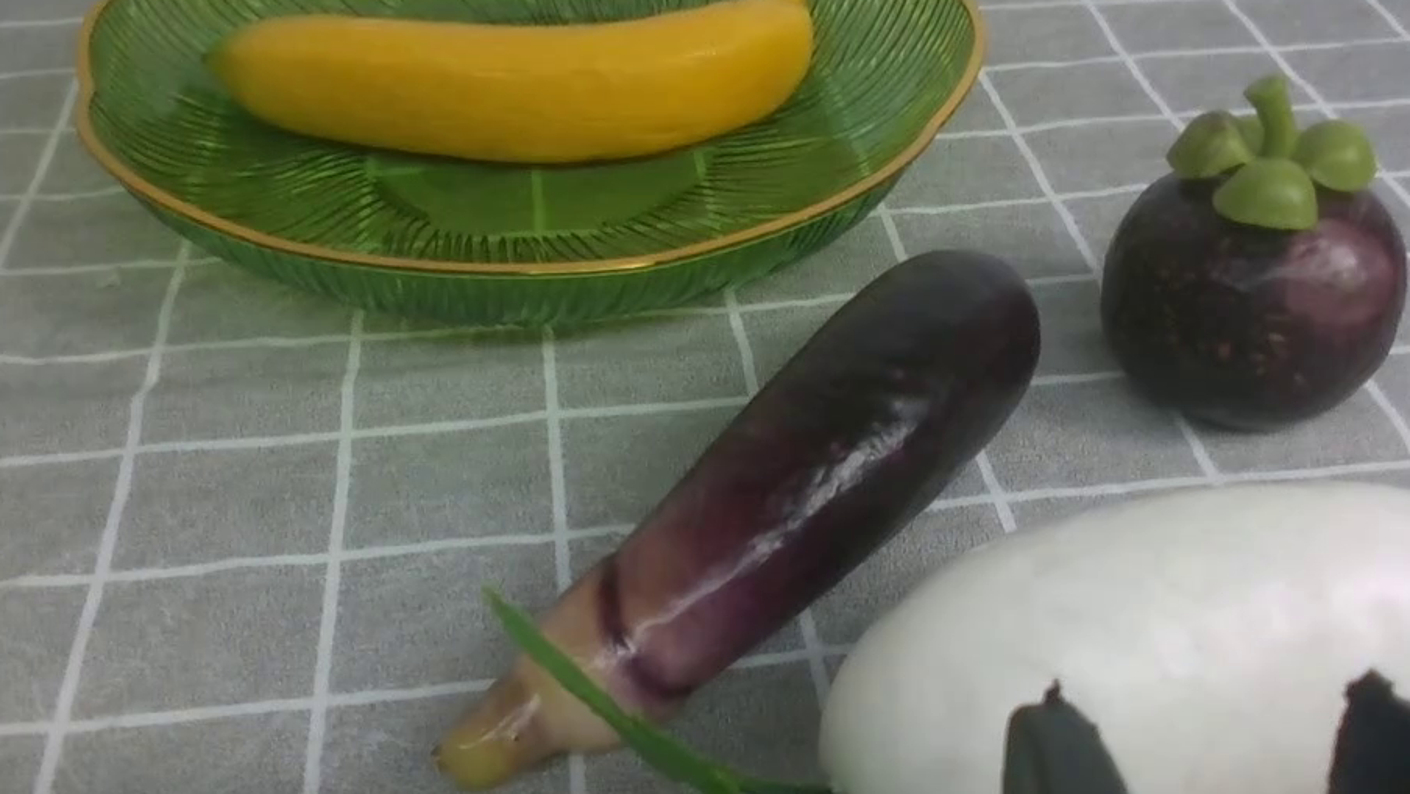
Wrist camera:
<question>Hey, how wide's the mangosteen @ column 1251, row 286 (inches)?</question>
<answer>The mangosteen @ column 1251, row 286 measures 2.4 inches across.</answer>
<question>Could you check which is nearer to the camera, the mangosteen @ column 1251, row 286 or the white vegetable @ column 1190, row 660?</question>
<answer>Weighing the mangosteen @ column 1251, row 286 against the white vegetable @ column 1190, row 660 for camera distance, the nearer is the white vegetable.</answer>
